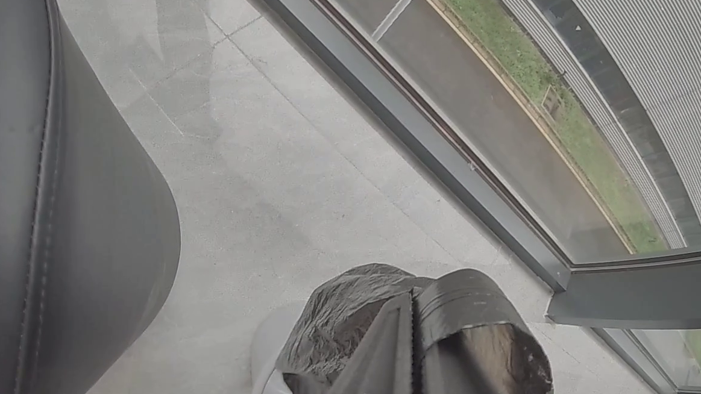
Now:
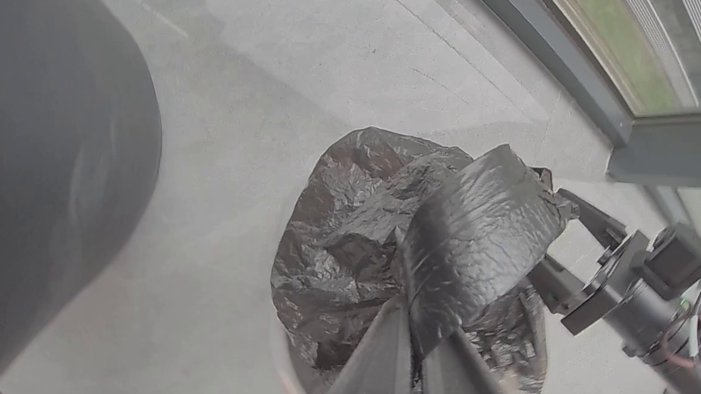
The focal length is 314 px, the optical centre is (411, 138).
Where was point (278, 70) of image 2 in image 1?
[269, 224]
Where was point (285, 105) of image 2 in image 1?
[271, 250]
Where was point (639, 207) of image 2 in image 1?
[587, 347]
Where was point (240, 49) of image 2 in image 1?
[244, 204]
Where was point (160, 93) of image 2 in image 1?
[179, 226]
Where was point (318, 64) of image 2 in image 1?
[299, 223]
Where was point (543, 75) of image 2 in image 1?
[485, 233]
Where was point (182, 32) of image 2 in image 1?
[203, 184]
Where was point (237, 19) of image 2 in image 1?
[244, 181]
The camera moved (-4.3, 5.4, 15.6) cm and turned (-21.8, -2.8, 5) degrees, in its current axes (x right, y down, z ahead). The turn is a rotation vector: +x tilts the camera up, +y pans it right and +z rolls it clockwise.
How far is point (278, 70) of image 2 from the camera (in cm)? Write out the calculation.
In image 1: (269, 224)
Lens distortion: too large to triangulate
Depth by eye ~ 37.2 cm
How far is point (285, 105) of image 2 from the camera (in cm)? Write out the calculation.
In image 1: (271, 250)
Lens distortion: too large to triangulate
Depth by eye ~ 37.7 cm
